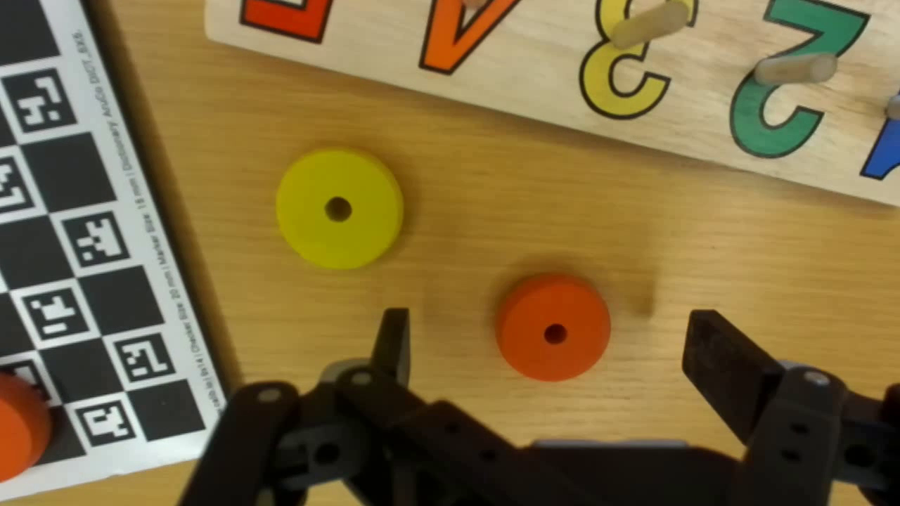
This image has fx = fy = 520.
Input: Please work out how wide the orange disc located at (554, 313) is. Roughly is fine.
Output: 37 millimeters
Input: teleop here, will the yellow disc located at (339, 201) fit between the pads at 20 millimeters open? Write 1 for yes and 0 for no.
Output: 0
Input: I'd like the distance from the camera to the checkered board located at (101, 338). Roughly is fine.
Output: 162 millimeters
